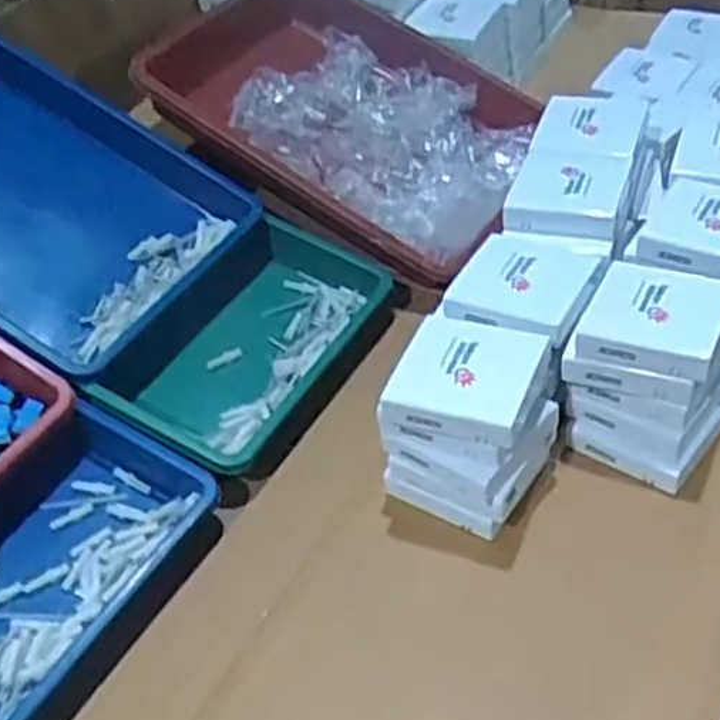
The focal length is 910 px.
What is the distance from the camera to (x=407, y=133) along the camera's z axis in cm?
84.3

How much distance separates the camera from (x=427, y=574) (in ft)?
1.924

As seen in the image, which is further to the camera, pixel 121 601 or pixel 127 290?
pixel 127 290

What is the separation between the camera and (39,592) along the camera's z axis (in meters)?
0.587

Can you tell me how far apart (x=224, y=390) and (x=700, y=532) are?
1.180 feet

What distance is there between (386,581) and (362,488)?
0.231 feet

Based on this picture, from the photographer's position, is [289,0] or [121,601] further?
[289,0]

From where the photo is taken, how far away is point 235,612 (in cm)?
58.5

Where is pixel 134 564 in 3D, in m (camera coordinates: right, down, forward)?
(-0.147, 0.134, 0.594)

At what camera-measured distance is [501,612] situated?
22.42 inches

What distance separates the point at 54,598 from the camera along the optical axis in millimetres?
584

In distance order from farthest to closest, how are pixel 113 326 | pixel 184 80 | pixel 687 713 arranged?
pixel 184 80, pixel 113 326, pixel 687 713

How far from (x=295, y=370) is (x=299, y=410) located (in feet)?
0.122

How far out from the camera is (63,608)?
57.9cm

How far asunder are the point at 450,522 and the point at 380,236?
25.8 cm

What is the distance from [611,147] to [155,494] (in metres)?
0.450

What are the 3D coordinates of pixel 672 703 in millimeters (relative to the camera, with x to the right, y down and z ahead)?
(187, 206, 530)

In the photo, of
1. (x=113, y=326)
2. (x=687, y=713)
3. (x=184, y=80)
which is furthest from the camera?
(x=184, y=80)

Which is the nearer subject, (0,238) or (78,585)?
(78,585)

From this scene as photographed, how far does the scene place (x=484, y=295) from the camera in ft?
2.031

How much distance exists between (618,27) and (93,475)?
32.51 inches

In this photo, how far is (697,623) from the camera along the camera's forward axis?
55.3 cm

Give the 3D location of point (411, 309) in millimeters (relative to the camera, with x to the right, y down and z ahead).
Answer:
(45, -44, 790)
